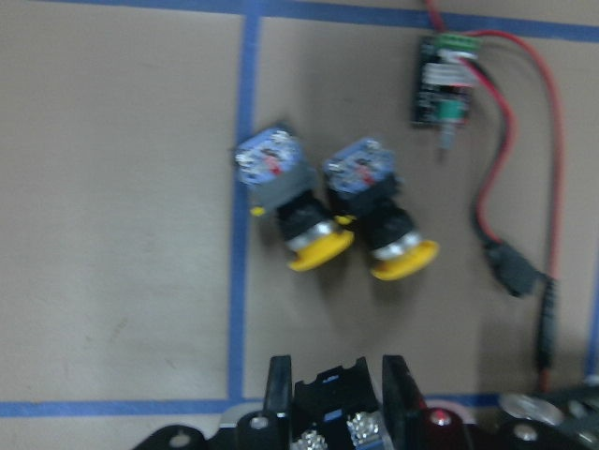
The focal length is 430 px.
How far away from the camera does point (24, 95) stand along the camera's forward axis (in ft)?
0.787

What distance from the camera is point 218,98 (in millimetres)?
250

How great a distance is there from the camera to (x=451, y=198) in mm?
270

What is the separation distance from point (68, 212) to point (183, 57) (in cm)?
11.0

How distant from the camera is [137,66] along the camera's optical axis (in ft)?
0.800

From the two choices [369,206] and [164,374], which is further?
[164,374]

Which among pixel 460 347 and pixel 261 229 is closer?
pixel 261 229

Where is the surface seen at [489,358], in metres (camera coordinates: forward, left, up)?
(0.284, -0.123, -0.086)

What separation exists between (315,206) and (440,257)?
94 mm

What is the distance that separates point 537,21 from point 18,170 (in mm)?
318

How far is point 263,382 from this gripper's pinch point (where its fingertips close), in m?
0.123

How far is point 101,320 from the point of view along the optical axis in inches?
10.13

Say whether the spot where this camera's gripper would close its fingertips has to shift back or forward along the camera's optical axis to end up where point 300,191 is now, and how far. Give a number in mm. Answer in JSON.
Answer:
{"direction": "forward", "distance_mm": 69}

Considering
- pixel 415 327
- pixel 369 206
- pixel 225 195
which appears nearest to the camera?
pixel 369 206

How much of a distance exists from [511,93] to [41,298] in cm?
30.7

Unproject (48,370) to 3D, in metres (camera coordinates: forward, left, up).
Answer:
(0.257, 0.151, -0.086)

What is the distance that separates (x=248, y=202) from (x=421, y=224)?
108mm

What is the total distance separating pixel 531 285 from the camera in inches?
10.50

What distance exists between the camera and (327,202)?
10.29 inches

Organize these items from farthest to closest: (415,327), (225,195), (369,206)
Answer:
(415,327) > (225,195) > (369,206)

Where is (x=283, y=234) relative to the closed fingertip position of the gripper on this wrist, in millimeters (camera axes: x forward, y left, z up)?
(77, 23, 53)

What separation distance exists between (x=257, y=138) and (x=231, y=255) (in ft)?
0.244

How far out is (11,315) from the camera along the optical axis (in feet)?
0.826

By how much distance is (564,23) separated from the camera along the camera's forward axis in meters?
0.264

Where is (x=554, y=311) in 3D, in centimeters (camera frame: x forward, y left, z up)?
(28.0, -16.3, -5.5)

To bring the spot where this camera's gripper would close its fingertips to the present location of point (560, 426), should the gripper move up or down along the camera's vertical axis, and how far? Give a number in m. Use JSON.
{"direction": "down", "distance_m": 0.044}

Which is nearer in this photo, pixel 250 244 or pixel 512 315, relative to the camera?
pixel 250 244
